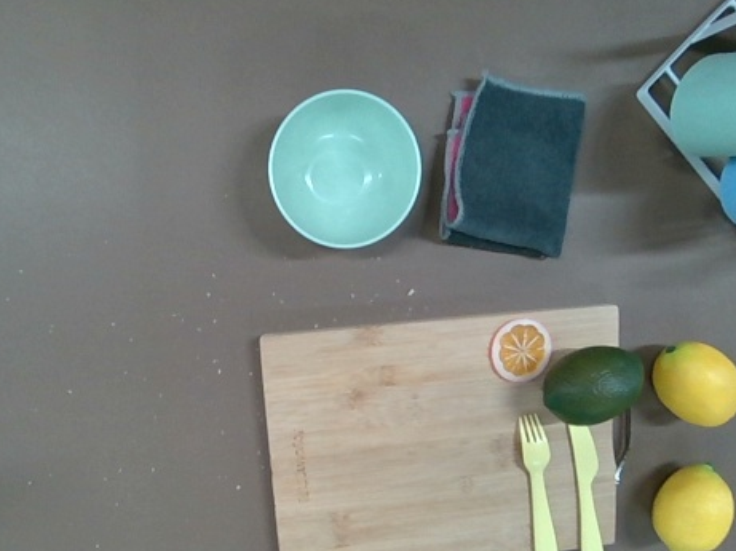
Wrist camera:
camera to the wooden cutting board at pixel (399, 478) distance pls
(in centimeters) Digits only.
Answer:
56.8
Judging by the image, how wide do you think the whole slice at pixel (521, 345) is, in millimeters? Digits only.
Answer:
56
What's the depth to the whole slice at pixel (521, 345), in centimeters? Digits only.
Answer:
55.4
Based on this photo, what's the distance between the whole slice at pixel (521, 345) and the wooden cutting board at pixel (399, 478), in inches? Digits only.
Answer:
6.4
